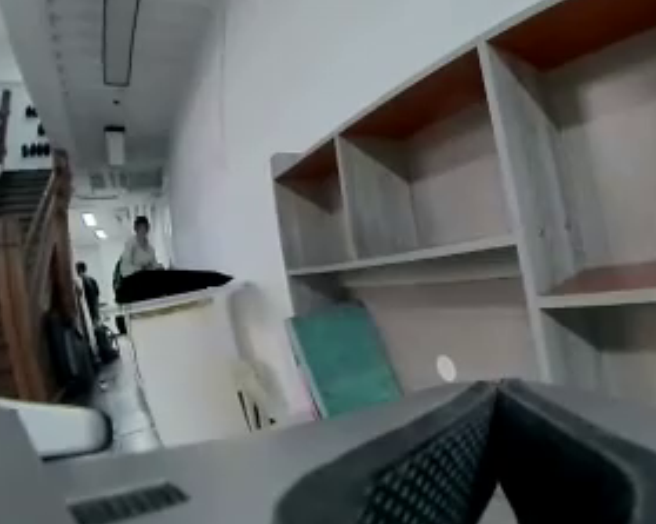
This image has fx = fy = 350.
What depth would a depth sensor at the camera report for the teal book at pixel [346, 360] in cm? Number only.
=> 76.6
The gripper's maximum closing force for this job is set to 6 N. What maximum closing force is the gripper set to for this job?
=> The gripper's maximum closing force is set to 6 N.
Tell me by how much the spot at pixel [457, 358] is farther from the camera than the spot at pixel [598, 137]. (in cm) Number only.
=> 29.1
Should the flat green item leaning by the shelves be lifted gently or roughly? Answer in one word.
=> Gently
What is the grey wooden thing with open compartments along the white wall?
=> A shelving unit
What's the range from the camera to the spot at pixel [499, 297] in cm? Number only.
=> 48.2
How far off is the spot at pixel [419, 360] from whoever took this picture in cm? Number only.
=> 69.1
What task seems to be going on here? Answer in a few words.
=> Unclear; gripper near a shelf
